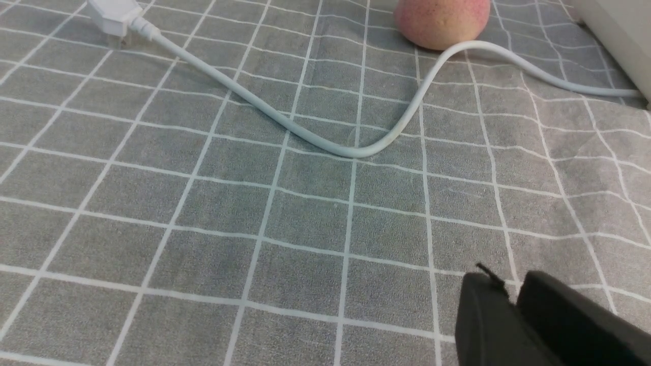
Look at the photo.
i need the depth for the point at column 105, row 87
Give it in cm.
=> About 29.7 centimetres.
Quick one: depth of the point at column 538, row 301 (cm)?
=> About 10.6 centimetres.
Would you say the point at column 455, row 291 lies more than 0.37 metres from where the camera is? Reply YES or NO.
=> NO.
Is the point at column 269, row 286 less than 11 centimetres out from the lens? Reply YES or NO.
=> NO.
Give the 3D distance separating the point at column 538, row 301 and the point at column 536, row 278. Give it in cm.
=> About 0.6 centimetres.
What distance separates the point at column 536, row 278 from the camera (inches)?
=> About 4.3 inches.
